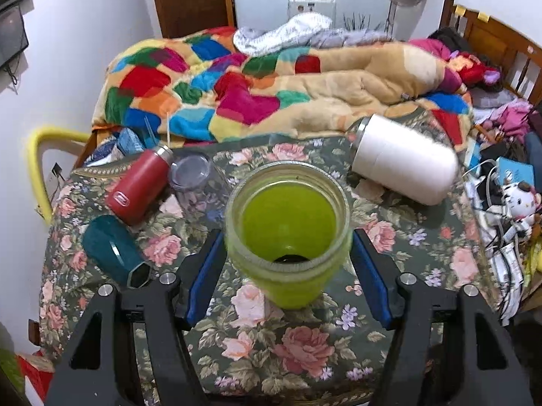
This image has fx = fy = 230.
From the image, the width of the lime green bottle is estimated at sixty millimetres.
In this photo, of the red flask and the flowered bedcover at (316, 359), the one closer to the camera is the flowered bedcover.
